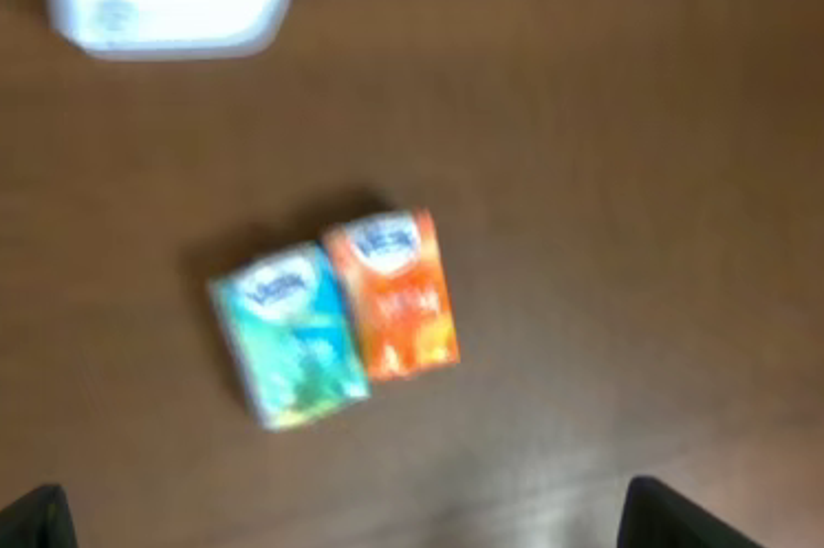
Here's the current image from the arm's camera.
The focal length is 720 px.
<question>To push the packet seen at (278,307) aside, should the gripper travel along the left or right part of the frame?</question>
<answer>left</answer>
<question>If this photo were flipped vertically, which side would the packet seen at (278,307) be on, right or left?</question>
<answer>left</answer>
